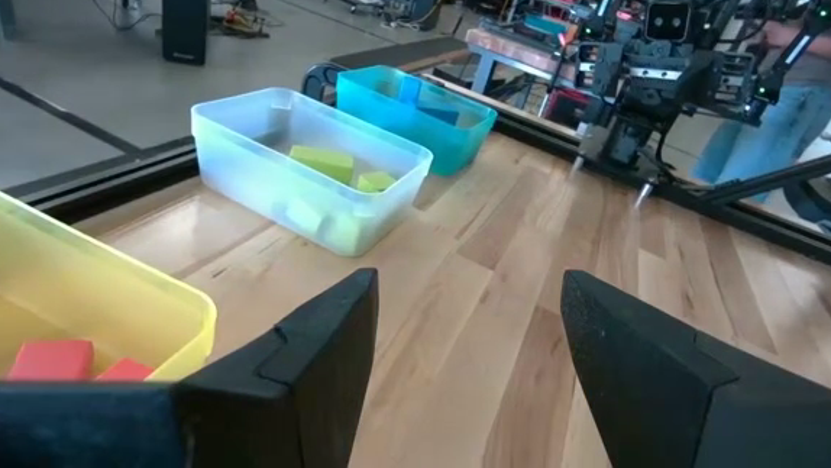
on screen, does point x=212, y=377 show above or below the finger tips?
Below
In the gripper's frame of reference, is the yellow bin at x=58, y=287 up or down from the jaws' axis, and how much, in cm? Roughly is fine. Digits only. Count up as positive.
-7
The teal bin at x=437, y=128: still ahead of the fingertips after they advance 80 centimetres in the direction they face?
Nope
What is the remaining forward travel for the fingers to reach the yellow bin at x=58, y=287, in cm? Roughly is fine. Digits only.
13
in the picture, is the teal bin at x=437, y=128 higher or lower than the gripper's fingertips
Higher
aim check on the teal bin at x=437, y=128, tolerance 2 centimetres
Nope
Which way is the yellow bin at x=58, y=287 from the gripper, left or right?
left
